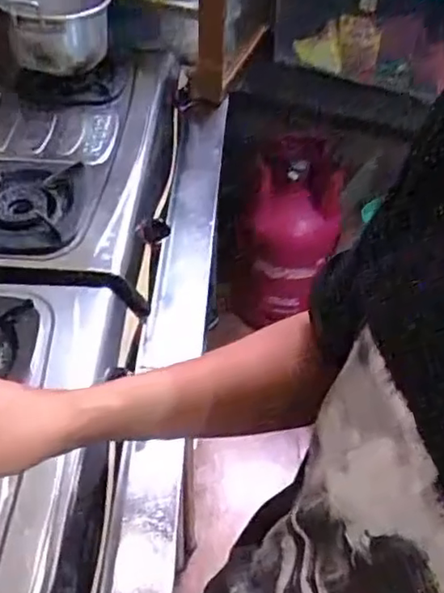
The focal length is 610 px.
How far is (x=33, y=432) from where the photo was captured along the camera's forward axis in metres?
0.392

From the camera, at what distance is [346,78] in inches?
62.08

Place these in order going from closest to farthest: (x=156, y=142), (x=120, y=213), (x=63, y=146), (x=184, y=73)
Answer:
(x=120, y=213) < (x=63, y=146) < (x=156, y=142) < (x=184, y=73)

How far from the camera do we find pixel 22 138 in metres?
1.116

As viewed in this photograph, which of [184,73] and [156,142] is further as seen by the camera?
[184,73]

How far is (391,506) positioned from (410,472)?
22 millimetres

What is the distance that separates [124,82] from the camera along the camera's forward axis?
1.256 m

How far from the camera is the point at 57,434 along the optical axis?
0.399 m

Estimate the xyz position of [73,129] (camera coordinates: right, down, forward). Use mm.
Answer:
(-280, -315, 1165)

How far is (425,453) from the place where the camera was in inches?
10.01

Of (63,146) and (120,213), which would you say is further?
(63,146)

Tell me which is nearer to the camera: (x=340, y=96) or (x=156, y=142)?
(x=156, y=142)

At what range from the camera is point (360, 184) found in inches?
65.28

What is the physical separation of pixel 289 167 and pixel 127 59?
56.2cm

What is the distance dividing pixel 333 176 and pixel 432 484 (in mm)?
1503

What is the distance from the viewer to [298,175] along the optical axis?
5.537 ft

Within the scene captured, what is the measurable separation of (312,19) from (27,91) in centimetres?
72.7

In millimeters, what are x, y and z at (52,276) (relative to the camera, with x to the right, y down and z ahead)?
(-250, -30, 907)

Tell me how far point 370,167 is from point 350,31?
1.087ft

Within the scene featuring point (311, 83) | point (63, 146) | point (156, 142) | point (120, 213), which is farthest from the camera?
point (311, 83)

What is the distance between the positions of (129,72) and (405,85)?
2.251 ft

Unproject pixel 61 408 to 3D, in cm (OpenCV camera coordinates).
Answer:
(-10.6, 7.5, 40.4)

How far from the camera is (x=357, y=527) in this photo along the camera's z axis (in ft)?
0.980
